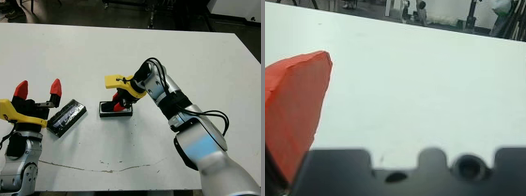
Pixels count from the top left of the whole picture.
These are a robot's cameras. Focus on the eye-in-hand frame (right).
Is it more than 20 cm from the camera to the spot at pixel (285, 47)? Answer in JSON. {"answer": true}
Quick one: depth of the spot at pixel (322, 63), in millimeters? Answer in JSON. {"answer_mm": 125}
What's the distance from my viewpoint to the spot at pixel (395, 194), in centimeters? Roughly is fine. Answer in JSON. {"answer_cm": 5}
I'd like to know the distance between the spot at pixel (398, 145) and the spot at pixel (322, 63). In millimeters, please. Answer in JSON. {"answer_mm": 147}
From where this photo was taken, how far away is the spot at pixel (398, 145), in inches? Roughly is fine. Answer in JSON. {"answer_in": 10}
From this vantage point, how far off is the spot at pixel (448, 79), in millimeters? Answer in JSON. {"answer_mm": 397}
